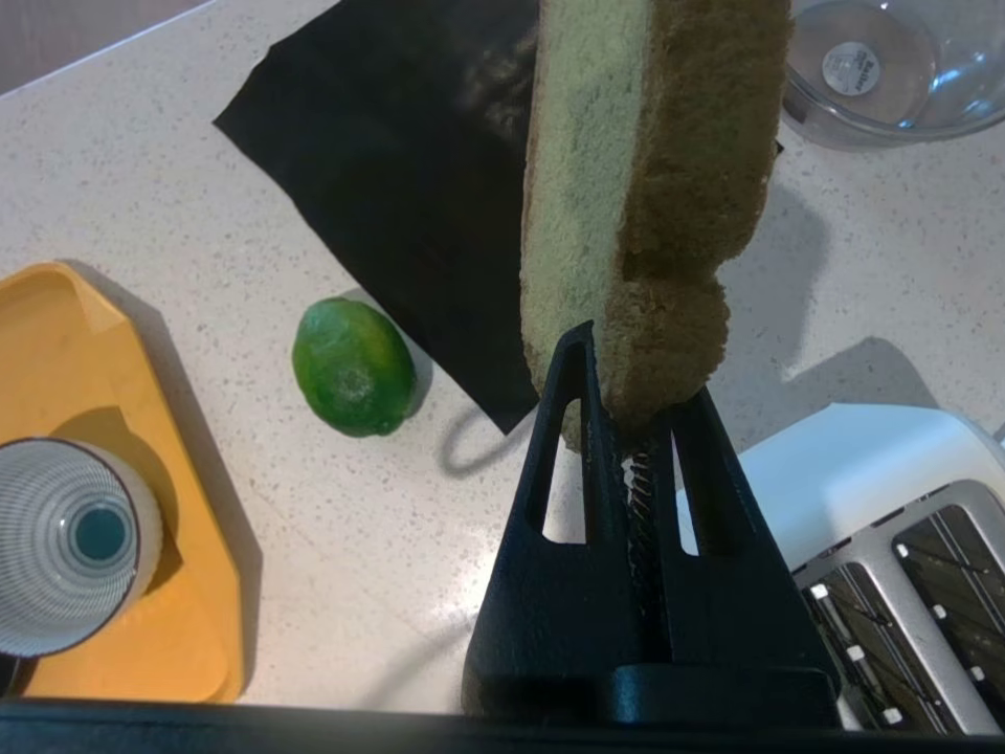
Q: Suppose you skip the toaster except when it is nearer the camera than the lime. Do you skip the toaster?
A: no
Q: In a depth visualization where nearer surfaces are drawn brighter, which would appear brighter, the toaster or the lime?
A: the toaster
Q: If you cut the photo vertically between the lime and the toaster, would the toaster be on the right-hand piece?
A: yes
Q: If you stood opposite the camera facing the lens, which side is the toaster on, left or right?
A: left
